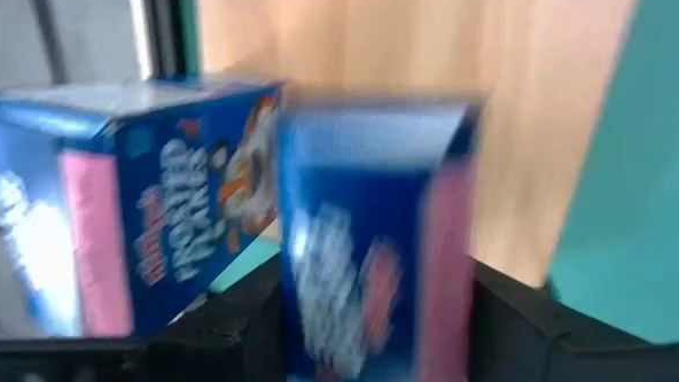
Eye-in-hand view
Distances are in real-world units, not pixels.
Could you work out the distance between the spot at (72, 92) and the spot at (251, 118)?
6 cm
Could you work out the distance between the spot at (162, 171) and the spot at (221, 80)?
8 cm
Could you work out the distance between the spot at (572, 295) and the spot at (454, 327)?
21 cm
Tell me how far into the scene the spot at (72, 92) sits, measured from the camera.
10 cm
